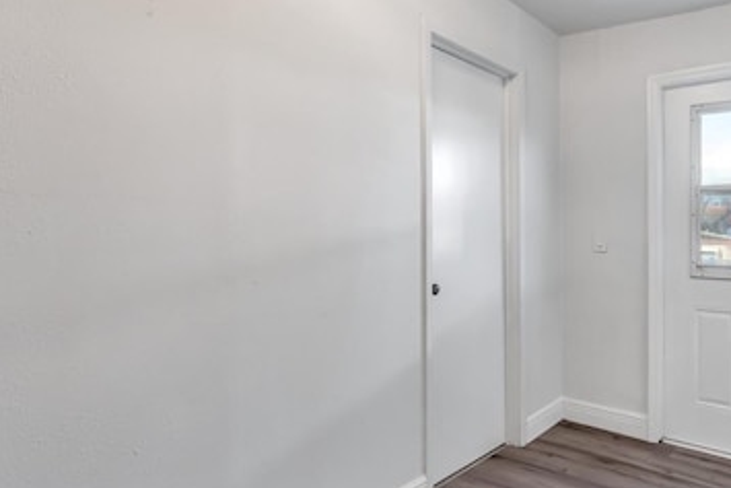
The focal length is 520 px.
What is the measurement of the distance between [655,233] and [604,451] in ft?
4.14

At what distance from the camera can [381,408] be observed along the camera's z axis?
2150mm

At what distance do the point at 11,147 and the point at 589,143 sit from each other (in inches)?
111

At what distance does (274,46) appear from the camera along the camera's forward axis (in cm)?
180

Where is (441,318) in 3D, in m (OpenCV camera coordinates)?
(0.40, 0.37, 2.56)

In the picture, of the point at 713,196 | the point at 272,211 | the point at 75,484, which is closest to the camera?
the point at 75,484

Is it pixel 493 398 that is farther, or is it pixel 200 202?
pixel 493 398

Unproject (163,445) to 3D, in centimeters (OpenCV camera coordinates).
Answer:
(-53, 56, 158)

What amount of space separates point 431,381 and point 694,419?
5.29 ft

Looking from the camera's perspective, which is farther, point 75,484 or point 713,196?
point 713,196

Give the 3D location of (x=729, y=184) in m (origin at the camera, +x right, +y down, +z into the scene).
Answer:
(1.99, -0.33, 2.53)

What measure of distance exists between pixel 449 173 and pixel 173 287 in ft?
4.87

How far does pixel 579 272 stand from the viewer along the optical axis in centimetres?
314

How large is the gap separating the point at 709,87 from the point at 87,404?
122 inches

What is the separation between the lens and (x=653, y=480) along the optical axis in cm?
236

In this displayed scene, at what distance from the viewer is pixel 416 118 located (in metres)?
2.28

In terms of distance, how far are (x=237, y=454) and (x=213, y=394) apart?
219 millimetres

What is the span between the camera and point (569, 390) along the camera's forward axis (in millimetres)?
3185

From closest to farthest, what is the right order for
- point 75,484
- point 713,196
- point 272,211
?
point 75,484 < point 272,211 < point 713,196

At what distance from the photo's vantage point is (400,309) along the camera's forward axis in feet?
7.29

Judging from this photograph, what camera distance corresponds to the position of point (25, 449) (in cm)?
138

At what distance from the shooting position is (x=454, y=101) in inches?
103

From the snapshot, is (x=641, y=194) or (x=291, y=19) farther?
(x=641, y=194)
